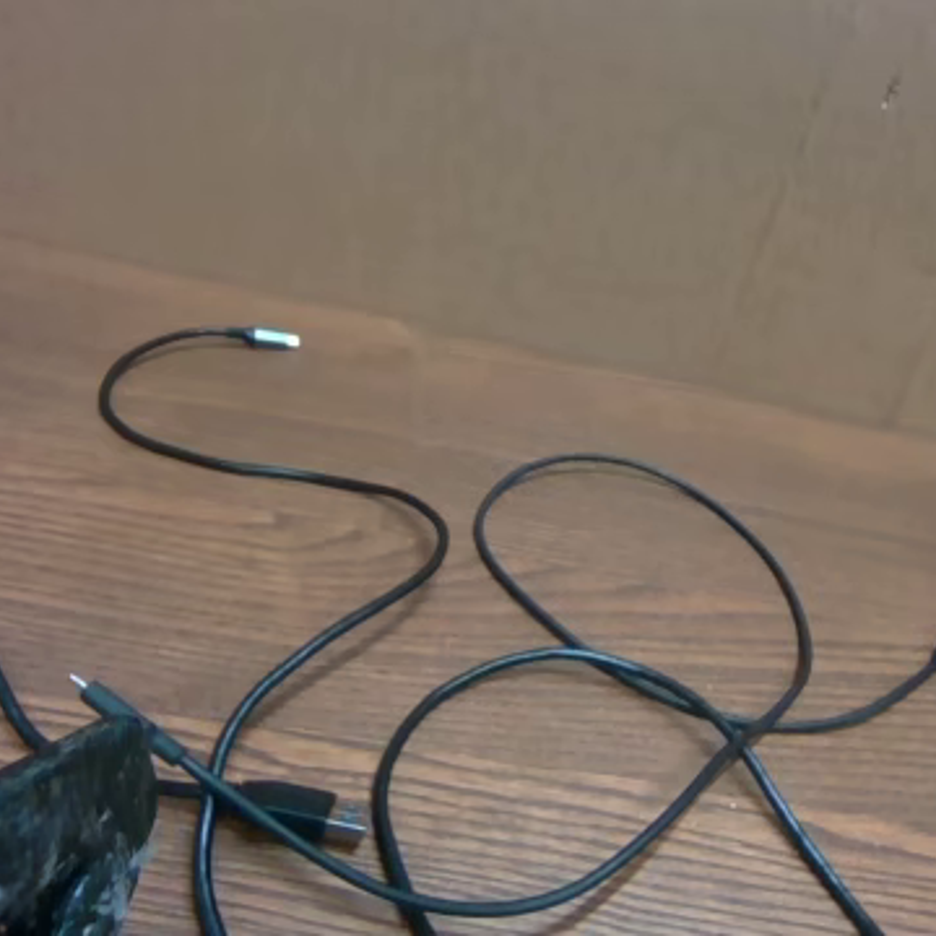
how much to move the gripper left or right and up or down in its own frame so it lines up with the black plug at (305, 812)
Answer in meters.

Go 0.081 meters to the left and 0.131 meters down.

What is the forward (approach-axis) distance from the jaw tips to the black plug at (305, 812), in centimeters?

11.0 centimeters along the approach axis.

